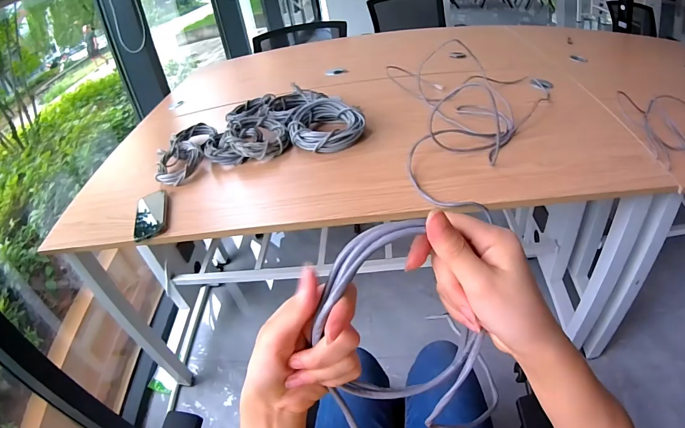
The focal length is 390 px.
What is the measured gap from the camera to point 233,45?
247.4 centimetres

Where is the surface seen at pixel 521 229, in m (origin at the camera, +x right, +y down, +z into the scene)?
(0.703, 0.057, 1.407)

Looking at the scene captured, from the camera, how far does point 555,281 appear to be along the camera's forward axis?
1130 mm

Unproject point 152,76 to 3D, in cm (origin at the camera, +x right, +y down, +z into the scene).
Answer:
(-77.7, -56.3, 137.8)

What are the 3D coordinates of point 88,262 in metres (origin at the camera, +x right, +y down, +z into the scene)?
(-0.648, 0.118, 0.829)

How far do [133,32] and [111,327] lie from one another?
1165 millimetres

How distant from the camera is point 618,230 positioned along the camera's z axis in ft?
2.28

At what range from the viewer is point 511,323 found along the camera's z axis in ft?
0.69

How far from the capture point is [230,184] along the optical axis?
76.9 cm

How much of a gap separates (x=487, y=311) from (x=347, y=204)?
0.45m

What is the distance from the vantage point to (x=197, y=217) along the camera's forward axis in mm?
700

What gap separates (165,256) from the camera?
1.17 meters

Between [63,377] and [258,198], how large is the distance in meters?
0.77

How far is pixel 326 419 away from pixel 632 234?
75.3 cm

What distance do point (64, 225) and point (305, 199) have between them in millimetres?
612

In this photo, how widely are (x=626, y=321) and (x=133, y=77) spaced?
2047mm

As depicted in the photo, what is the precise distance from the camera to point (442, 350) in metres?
0.64

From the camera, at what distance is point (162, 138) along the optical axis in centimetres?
125.4
